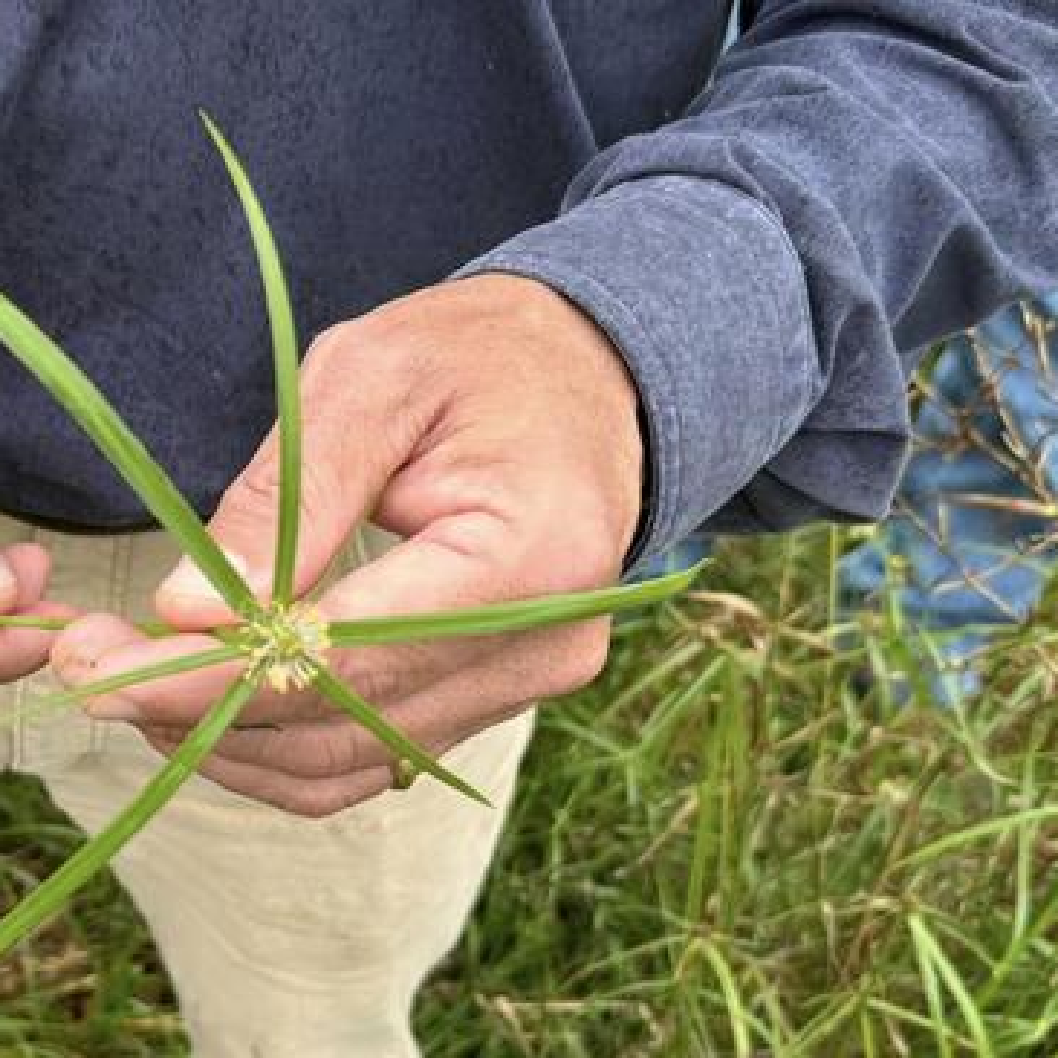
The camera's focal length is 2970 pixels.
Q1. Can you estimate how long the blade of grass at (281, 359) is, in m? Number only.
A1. 0.131

